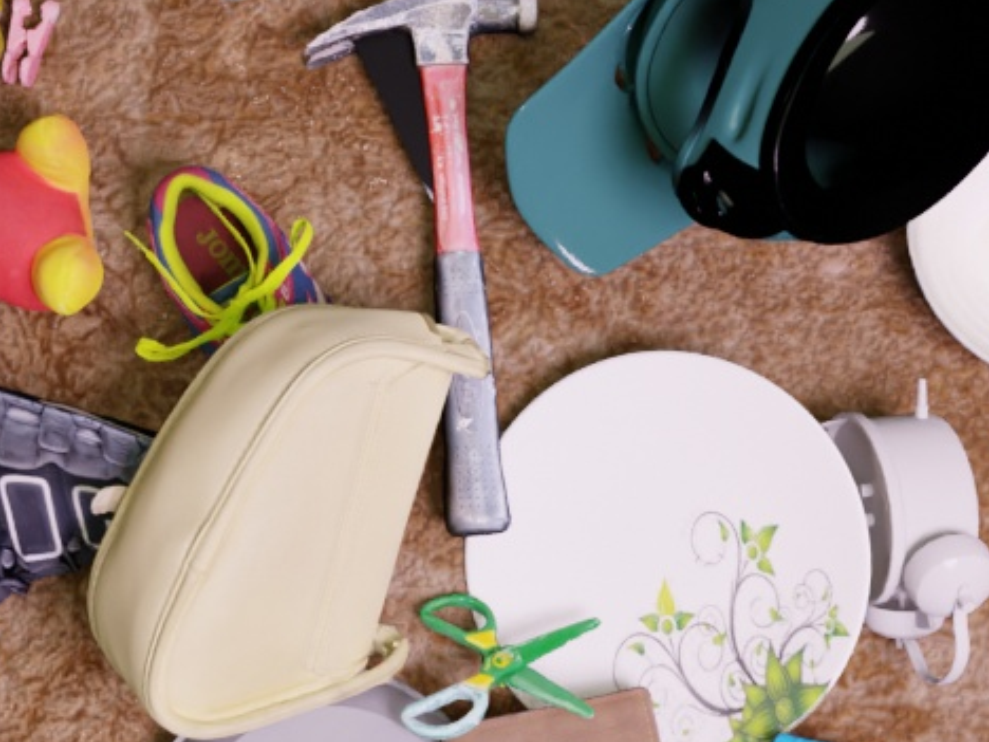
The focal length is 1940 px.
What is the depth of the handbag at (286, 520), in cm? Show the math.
Opposite edges: (335, 304), (212, 739)
Actual size ≈ 24.0 cm
Apparent size = √((335 − 212)² + (739 − 304)²) = 452 px
Depth = focal length × actual size ÷ apparent size = 1940 × 24.0 ÷ 452 = 103.0 cm
